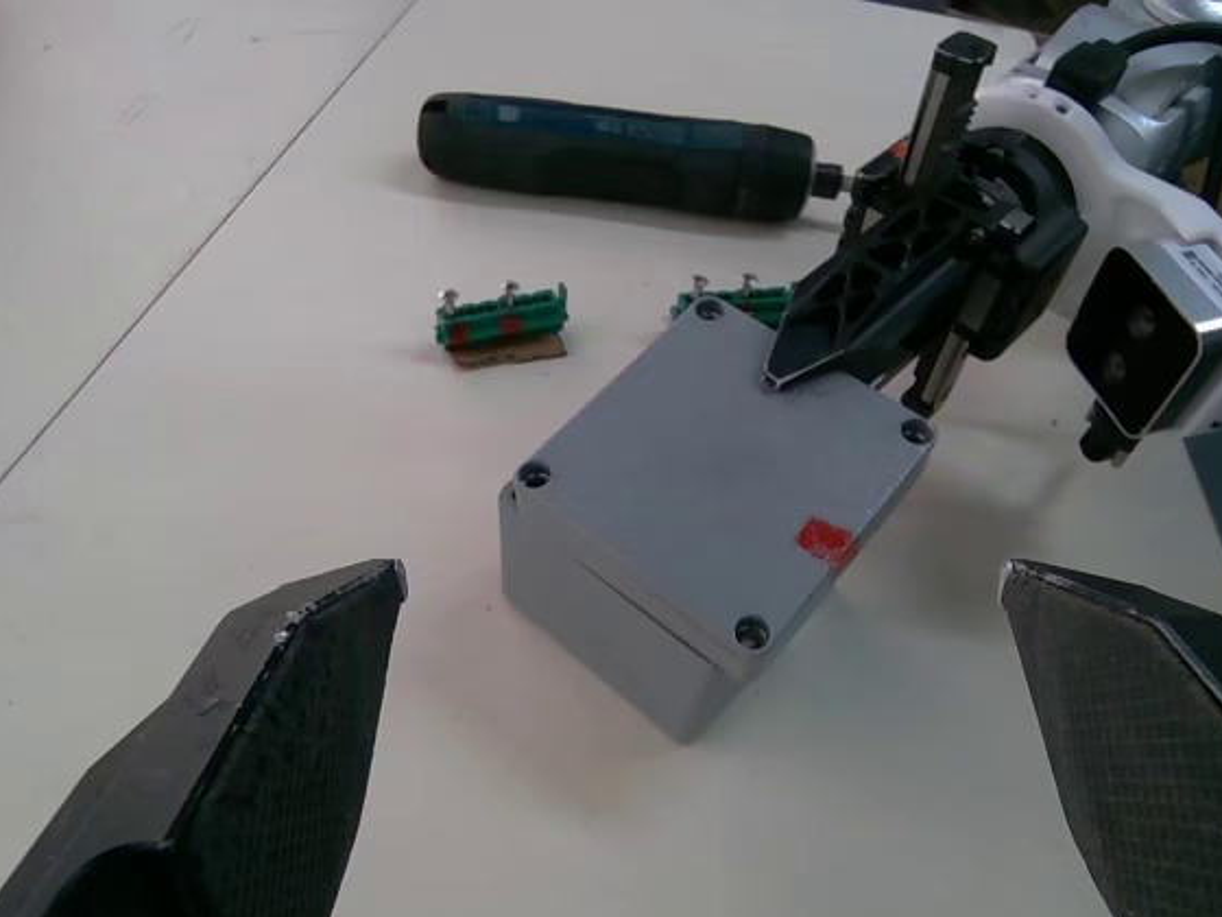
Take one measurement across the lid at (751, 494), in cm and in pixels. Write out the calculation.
Physical size ≈ 7.1 cm
Edges: (608, 387), (845, 565)
Apparent size = √((845 - 608)² + (565 - 387)²) = 296 px
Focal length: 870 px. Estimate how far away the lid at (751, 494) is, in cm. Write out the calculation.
Distance from the camera = focal length × physical size / apparent size = 870 × 7.1 / 296 = 20.9 cm
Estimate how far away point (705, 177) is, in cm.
36.4
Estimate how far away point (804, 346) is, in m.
0.215
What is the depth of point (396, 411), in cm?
28.6
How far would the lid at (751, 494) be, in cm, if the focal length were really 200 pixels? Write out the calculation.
Distance from the camera = focal length × physical size / apparent size = 200 × 7.1 / 296 = 4.8 cm
